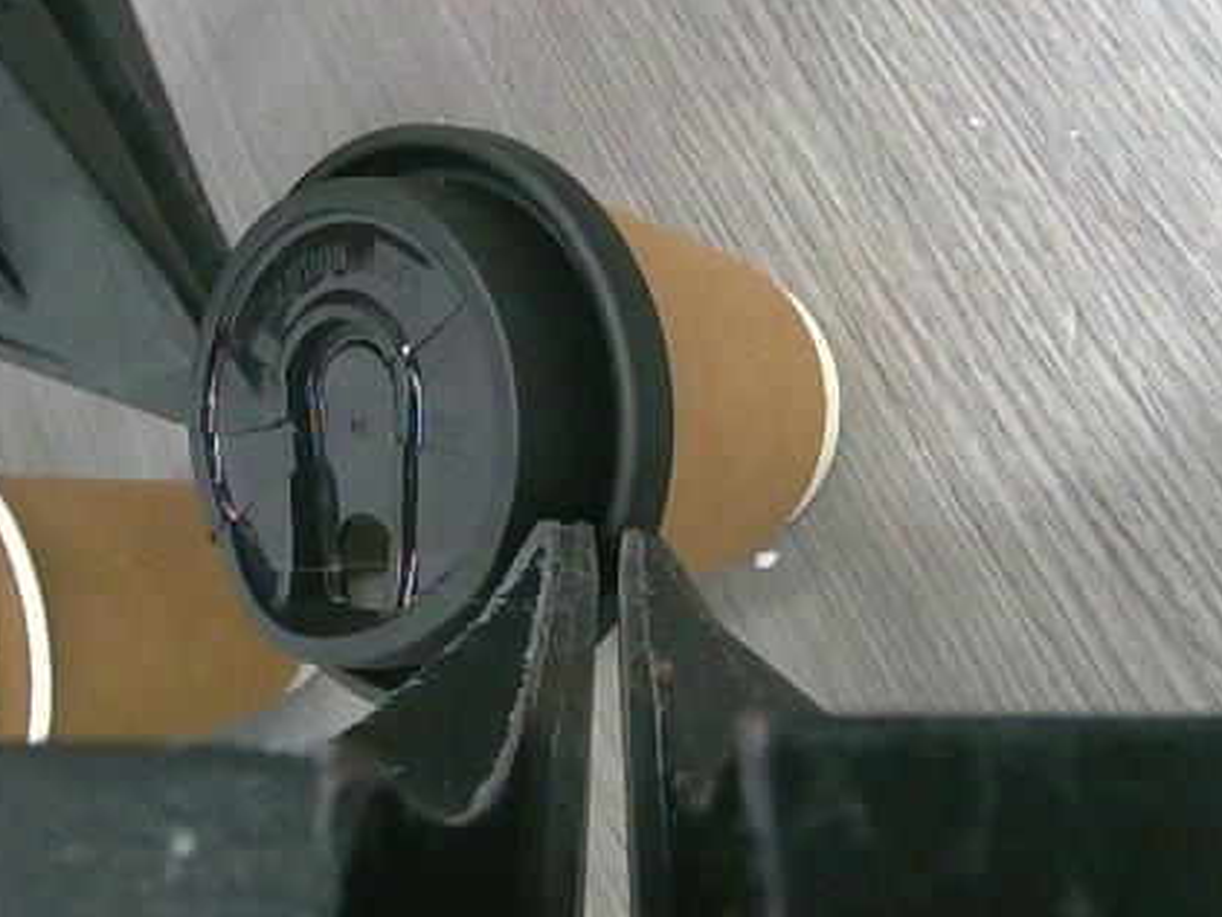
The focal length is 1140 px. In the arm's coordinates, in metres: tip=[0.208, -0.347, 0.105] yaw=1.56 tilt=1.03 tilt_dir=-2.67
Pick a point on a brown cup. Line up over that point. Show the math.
Brown cup: pixel (750, 358)
Going straight down, the gripper lands at: (902, 501)
Gap right in the picture ≈ -0.004 m
Gap up in the picture ≈ 0.027 m
Picture right, in the arm's axes = (cos(yaw), sin(yaw)) = (cos(1.56), sin(1.56)) = (0.011, 1.000)
Picture up, in the arm's axes = (-sin(yaw), cos(yaw)) = (-1.000, 0.011)
Move = gap right × picture right + gap up × picture up = -0.004 × (0.011, 1.000) + 0.027 × (-1.000, 0.011) = (-0.027, -0.004) m
New position = tip + move = (0.208, -0.347) + (-0.027, -0.004) = (0.181, -0.351) m
Distance to move = √((-0.027)² + (-0.004)²) = 0.027 m
Lined up before moving (within 0.02 m)? 0.027 ≥ 0.02, so no
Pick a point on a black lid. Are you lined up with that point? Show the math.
Black lid: pixel (413, 378)
Going straight down, the gripper lands at: (902, 501)
Gap right in the picture ≈ -0.021 m
Gap up in the picture ≈ 0.023 m
Picture right, in the arm's axes = (cos(yaw), sin(yaw)) = (cos(1.56), sin(1.56)) = (0.011, 1.000)
Picture up, in the arm's axes = (-sin(yaw), cos(yaw)) = (-1.000, 0.011)
Move = gap right × picture right + gap up × picture up = -0.021 × (0.011, 1.000) + 0.023 × (-1.000, 0.011) = (-0.023, -0.021) m
New position = tip + move = (0.208, -0.347) + (-0.023, -0.021) = (0.185, -0.368) m
Distance to move = √((-0.023)² + (-0.021)²) = 0.031 m
Lined up (within 0.02 m)? 0.031 ≥ 0.02, so no
